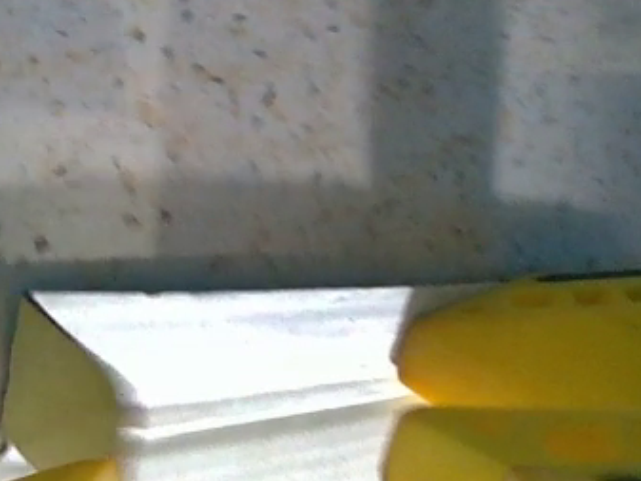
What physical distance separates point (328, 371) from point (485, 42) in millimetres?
77

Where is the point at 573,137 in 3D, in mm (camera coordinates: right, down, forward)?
(63, -26, 188)

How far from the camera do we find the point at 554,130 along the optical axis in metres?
0.182

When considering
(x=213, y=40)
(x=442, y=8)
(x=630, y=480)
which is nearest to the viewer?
(x=630, y=480)

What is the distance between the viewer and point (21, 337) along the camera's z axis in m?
0.110

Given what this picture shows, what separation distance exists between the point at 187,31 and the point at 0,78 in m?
0.030

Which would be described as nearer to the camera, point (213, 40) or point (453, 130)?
point (213, 40)

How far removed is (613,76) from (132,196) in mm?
134

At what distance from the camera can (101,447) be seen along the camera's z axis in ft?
0.344

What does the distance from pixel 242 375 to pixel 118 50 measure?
6.3 centimetres

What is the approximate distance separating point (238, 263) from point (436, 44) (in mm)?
61

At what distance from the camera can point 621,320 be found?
0.496 feet

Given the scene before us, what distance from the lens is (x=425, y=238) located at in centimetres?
16.2

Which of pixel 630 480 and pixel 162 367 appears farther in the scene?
pixel 162 367

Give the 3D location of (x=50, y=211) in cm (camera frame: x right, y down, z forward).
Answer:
(-4.1, -0.4, 11.0)

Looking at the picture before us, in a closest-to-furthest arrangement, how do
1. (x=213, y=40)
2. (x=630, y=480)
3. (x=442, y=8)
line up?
(x=630, y=480) → (x=213, y=40) → (x=442, y=8)

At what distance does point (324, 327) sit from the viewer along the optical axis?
0.147m

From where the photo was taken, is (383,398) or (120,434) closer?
(120,434)

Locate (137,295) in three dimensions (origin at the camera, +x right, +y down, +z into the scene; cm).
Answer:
(-3.0, 0.9, 12.1)

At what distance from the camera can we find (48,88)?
10.5cm

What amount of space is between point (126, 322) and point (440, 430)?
5.3 centimetres

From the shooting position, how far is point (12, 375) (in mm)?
111

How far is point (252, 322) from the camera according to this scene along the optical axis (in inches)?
5.34
